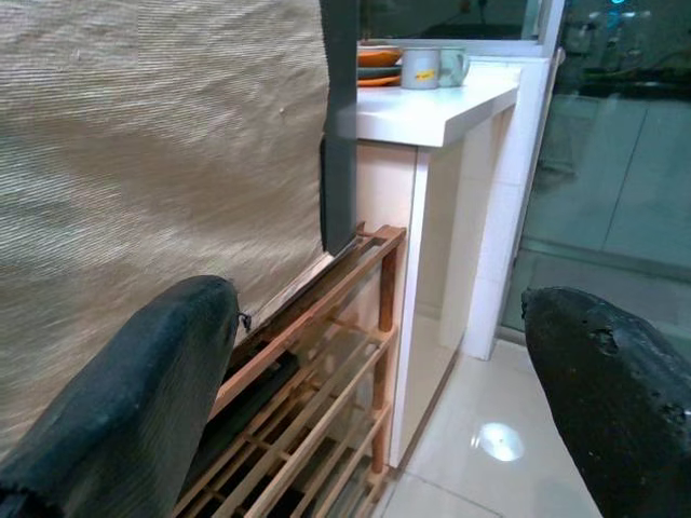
- excess range of pixel (300, 40) relative to pixel (41, 44): 155 millimeters
- estimated depth of pixel (337, 110): 445 millimeters
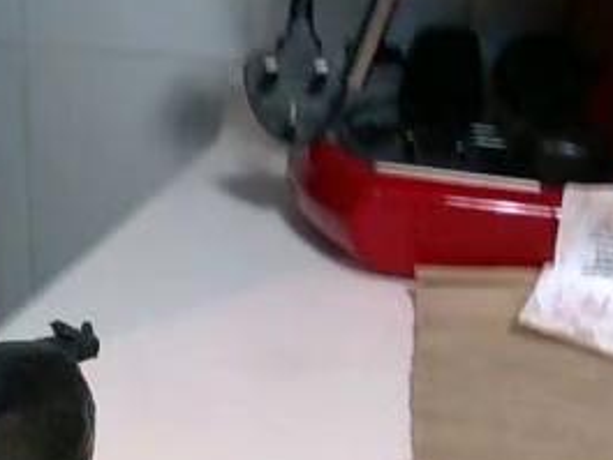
- excess range of pixel (364, 206) relative to pixel (179, 433): 125 millimeters
- estimated depth of pixel (456, 357): 303 millimeters
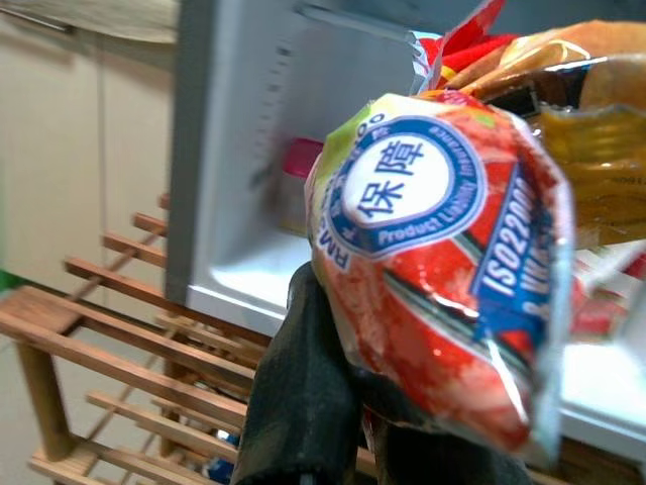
- excess range of pixel (212, 320) relative to pixel (383, 195): 261 millimeters
- estimated depth of pixel (501, 93): 65 millimeters
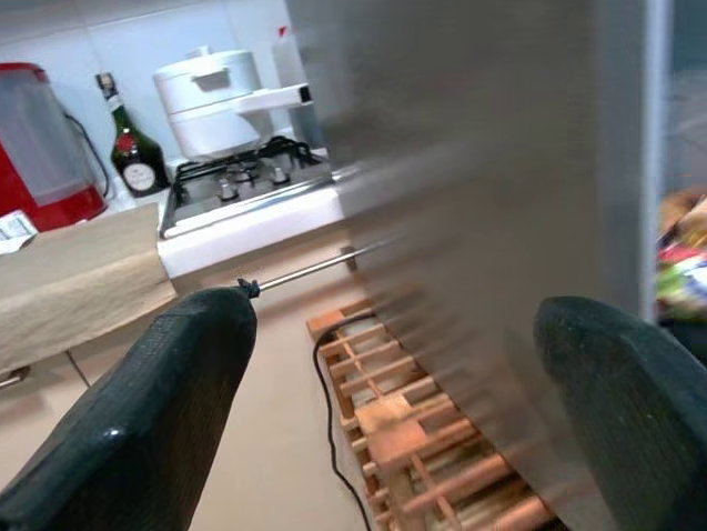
- excess range of pixel (290, 223) relative to pixel (412, 480): 167 millimeters
- estimated depth of pixel (181, 172): 856 millimeters
